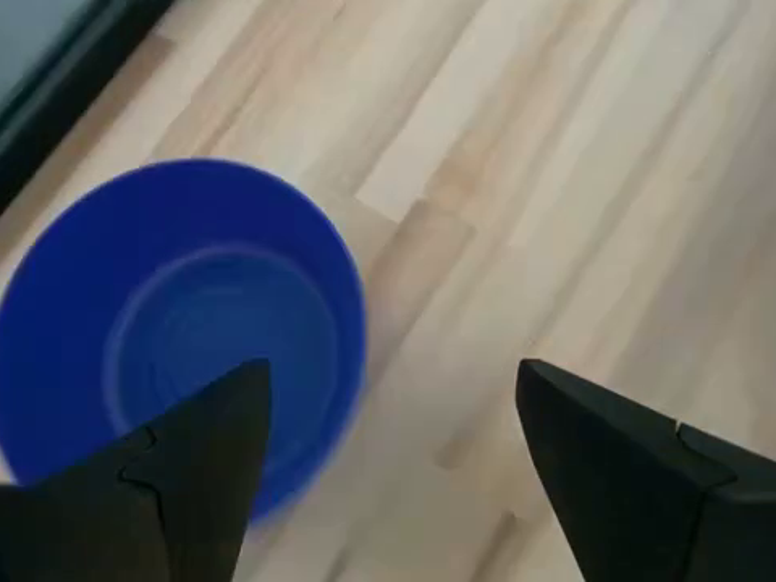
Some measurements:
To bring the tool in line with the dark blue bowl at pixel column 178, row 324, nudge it left.
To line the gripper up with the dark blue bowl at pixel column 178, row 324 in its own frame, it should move 7.5 centimeters to the left and 2.2 centimeters down.
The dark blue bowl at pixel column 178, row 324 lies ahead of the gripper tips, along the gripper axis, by 8.4 centimeters.
